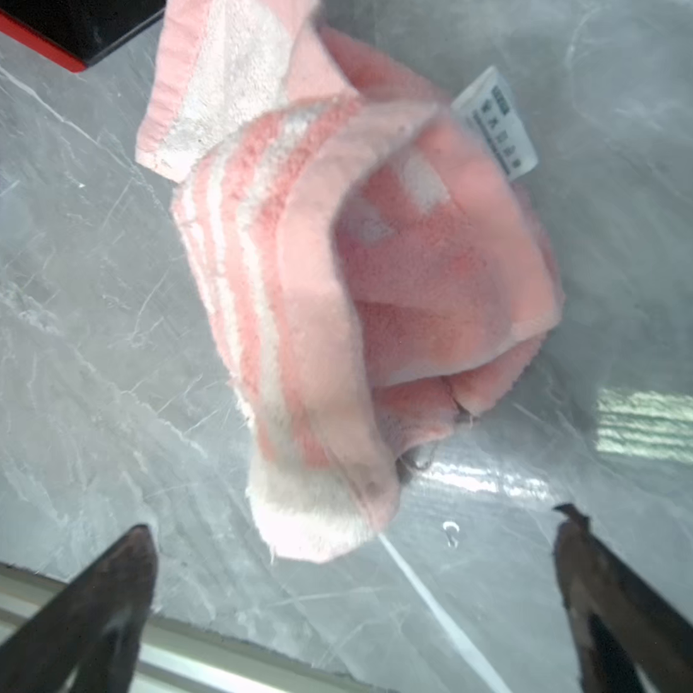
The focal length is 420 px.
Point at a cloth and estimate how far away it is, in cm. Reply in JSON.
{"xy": [371, 260], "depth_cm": 10.9}
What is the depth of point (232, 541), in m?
0.198
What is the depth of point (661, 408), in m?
0.142
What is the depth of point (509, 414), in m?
0.157
